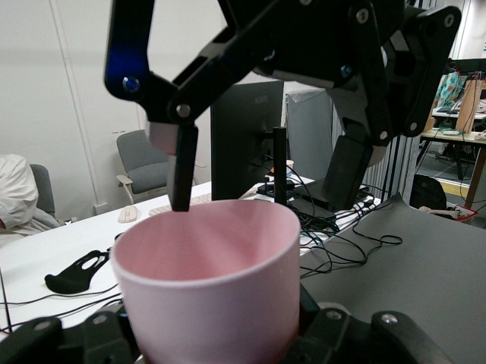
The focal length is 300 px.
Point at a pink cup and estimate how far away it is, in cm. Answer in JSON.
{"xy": [225, 311], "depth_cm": 9.0}
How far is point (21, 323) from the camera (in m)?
0.632
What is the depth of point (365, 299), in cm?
66.0
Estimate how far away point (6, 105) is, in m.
1.673
